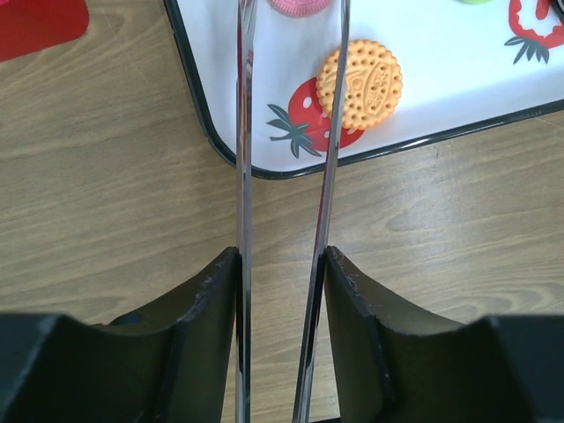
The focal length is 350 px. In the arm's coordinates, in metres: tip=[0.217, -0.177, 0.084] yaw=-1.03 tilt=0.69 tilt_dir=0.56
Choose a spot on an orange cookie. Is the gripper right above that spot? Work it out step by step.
Orange cookie: at (360, 84)
Going straight down, the gripper lands at: (283, 218)
Offset right in the picture ≈ 0.043 m
Offset up in the picture ≈ 0.080 m
Picture right, in the arm's axes = (cos(yaw), sin(yaw)) = (cos(-1.03), sin(-1.03)) = (0.515, -0.857)
Picture up, in the arm's axes = (-sin(yaw), cos(yaw)) = (0.857, 0.515)
Move = offset right × picture right + offset up × picture up = 0.043 × (0.515, -0.857) + 0.080 × (0.857, 0.515) = (0.091, 0.004) m
Target = tip + move = (0.217, -0.177) + (0.091, 0.004) = (0.308, -0.173) m
Distance to move = √(0.091² + 0.004²) = 0.091 m
Lined up (within 0.02 m)? 0.091 ≥ 0.02, so no
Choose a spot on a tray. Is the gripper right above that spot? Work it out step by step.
Tray: at (423, 98)
Going straight down, the gripper lands at: (283, 218)
Offset right in the picture ≈ 0.083 m
Offset up in the picture ≈ 0.074 m
Picture right, in the arm's axes = (cos(yaw), sin(yaw)) = (cos(-1.03), sin(-1.03)) = (0.515, -0.857)
Picture up, in the arm's axes = (-sin(yaw), cos(yaw)) = (0.857, 0.515)
Move = offset right × picture right + offset up × picture up = 0.083 × (0.515, -0.857) + 0.074 × (0.857, 0.515) = (0.106, -0.033) m
Target = tip + move = (0.217, -0.177) + (0.106, -0.033) = (0.323, -0.210) m
Distance to move = √(0.106² + (-0.033)²) = 0.111 m
Lined up (within 0.02 m)? 0.111 ≥ 0.02, so no
